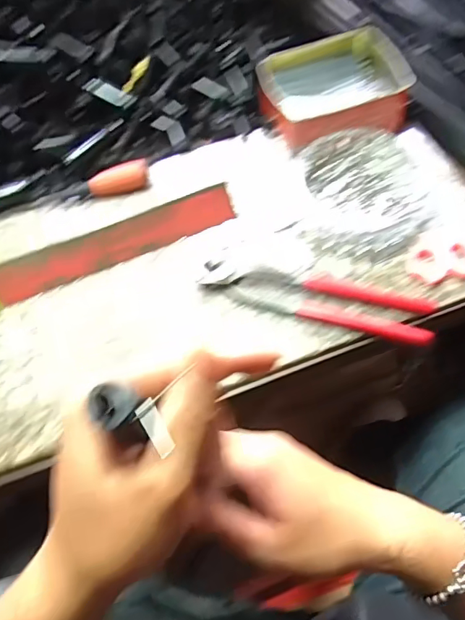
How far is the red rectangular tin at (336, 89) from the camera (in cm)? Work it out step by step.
Edges: (259, 106), (415, 75)
Actual span across the line of sight ≈ 15.7 cm
Span in the image = sqrt((415 - 259)^2 + (106 - 75)^2) = 159 px
Focal length ≈ 480 px
Distance = focal length * actual span / span in the image = 480 * 15.7 / 159 = 47.4 cm
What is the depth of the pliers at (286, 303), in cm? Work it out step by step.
Edges: (199, 277), (433, 332)
Actual span across the line of sight ≈ 20.3 cm
Span in the image = sqrt((433 - 199)^2 + (332 - 277)^2) = 240 px
Distance = focal length * actual span / span in the image = 480 * 20.3 / 240 = 40.6 cm
